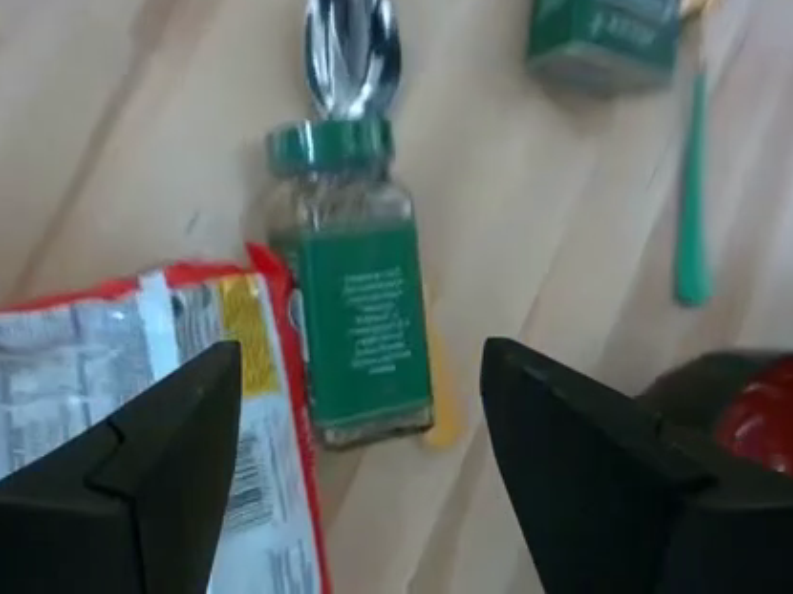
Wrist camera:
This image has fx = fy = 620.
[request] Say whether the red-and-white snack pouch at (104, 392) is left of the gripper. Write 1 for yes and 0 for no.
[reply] 1
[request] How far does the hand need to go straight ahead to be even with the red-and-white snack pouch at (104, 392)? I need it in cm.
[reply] about 5.5 cm
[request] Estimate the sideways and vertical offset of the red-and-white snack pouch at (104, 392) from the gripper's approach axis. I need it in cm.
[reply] left: 6.9 cm; down: 4.1 cm
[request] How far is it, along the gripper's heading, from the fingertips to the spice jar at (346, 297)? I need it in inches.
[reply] about 3.2 in
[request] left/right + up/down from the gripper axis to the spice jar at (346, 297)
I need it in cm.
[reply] right: 0.1 cm; down: 2.3 cm
